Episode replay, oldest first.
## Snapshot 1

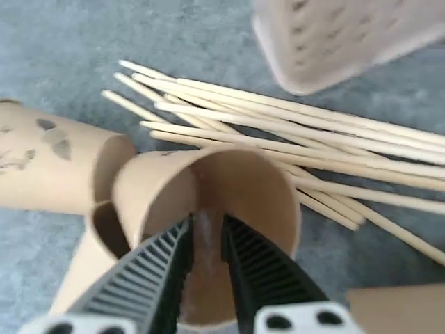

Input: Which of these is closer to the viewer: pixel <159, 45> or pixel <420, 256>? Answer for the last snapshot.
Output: pixel <420, 256>
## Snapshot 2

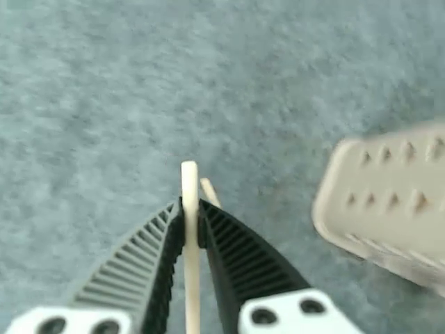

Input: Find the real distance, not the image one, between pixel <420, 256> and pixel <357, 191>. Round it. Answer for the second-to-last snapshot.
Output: about 0.05 meters
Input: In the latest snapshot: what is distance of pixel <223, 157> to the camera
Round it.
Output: about 0.20 meters
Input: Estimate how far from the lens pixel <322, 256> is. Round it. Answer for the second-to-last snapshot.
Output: about 0.17 meters
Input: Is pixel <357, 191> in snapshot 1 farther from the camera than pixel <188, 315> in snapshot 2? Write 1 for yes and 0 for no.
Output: 1
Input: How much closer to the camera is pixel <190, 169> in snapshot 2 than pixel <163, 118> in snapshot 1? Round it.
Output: 0.08 meters
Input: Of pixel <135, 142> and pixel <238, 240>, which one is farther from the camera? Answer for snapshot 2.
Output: pixel <135, 142>
